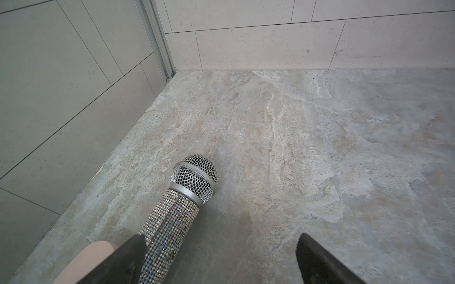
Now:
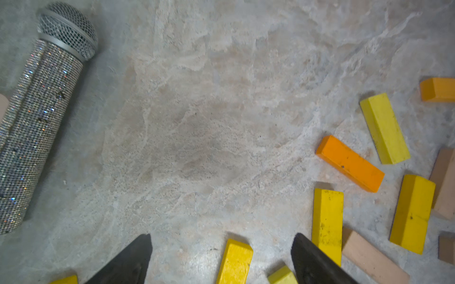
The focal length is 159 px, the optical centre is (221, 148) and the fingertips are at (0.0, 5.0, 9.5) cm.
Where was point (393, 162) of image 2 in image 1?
out of view
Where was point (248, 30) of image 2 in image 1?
[390, 171]
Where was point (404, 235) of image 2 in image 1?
out of view
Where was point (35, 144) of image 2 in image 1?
out of view
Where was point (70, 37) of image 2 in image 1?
[200, 186]
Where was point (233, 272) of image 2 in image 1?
out of view
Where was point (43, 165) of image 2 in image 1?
out of view
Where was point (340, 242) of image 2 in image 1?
out of view
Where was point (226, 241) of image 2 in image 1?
out of view
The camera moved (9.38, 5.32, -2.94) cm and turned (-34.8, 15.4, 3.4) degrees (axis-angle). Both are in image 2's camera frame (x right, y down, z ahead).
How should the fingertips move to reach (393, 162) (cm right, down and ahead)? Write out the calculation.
Match in image 1: out of view, so can't triangulate
Estimated depth ≈ 20.5 cm
Right of the camera ≈ 22.3 cm
Down from the camera ≈ 1.6 cm
Offset = (right, down, depth) − fingertips = (22.3, 1.6, 20.5) − (0.0, 5.0, 9.5) = (22.3, -3.4, 11.0) cm
Between the fingers? no
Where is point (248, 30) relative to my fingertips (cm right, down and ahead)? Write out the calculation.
Match in image 1: (390, 171)
Lens distortion: small
Corrected for the turn = (390, 171) rotated by (34.8, -15.4, -3.4) degrees = (328, 66)
Parallax in x = 328 − 248 = 80 px
Pixels from centre = 328 − 221 = 107 px
Depth = (focal length × move right − pixels from centre × move ahead) ÷ parallax = (159 × 9.38 − 107 × (-2.94)) ÷ 80 = (1491.42 − (-314.58)) ÷ 80 = 1806 ÷ 80 = 22.6 cm
Right of the camera ≈ 4.0 cm
Down from the camera ≈ -15.9 cm
Offset = (right, down, depth) − fingertips = (4.0, -15.9, 22.6) − (0.0, 5.0, 9.5) = (4.0, -20.9, 13.1) cm
Between the fingers? no
